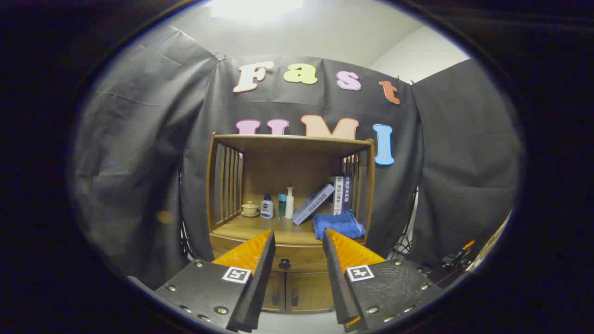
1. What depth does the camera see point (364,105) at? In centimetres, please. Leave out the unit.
90.0
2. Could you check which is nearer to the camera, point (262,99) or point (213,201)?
point (213,201)
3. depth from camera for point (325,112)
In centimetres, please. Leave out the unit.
86.4
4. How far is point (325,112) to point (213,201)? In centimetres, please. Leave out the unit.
81.5
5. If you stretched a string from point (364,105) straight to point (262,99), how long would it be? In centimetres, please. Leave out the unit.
69.0
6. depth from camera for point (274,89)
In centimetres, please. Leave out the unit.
84.2
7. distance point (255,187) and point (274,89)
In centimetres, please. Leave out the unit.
72.0
